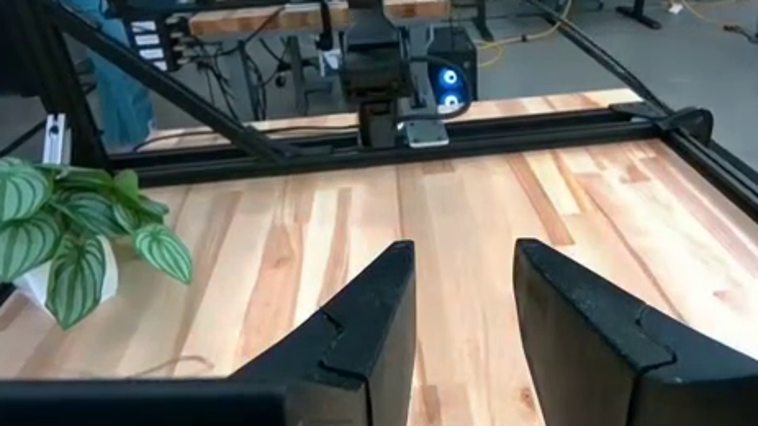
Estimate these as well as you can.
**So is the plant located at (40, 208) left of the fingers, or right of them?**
Left

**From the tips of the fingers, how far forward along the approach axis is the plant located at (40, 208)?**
10.7 in

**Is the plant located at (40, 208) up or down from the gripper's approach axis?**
Down

